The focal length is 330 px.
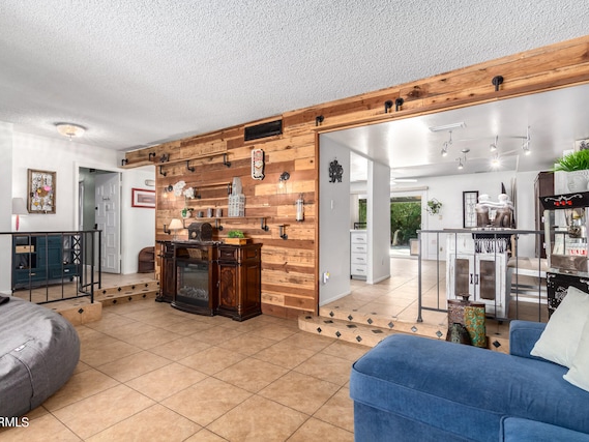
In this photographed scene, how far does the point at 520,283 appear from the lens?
5031 millimetres

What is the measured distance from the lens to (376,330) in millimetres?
3578

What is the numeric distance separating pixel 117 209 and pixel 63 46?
460cm

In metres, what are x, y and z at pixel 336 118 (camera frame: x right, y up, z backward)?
(0.51, 1.25, -4.00)

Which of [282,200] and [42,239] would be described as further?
[42,239]

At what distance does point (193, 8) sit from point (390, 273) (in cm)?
598

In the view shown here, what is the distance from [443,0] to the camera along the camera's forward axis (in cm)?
224

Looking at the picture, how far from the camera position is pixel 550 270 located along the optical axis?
9.21 ft

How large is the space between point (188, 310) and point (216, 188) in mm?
1896

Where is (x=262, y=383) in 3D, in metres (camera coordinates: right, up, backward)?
(-0.26, -1.29, -2.59)

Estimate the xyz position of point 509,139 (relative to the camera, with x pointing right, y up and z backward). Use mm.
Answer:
(3157, 1201, -4884)

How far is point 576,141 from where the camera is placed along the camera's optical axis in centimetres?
502

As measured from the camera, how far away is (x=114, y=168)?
21.7 ft

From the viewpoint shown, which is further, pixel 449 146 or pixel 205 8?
pixel 449 146

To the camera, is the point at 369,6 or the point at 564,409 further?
the point at 369,6

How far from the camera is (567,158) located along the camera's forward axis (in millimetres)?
2753

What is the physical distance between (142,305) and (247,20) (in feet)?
14.3

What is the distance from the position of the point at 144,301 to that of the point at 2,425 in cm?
344

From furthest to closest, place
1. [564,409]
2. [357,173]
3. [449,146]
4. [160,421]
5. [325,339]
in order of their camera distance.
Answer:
[357,173], [449,146], [325,339], [160,421], [564,409]

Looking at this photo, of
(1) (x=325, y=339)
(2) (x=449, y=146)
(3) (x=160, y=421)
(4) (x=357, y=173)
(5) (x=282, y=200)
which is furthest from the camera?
(4) (x=357, y=173)

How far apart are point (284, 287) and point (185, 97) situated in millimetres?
2667

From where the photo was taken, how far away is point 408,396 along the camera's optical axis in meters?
1.56

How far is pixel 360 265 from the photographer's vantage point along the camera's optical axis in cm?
619
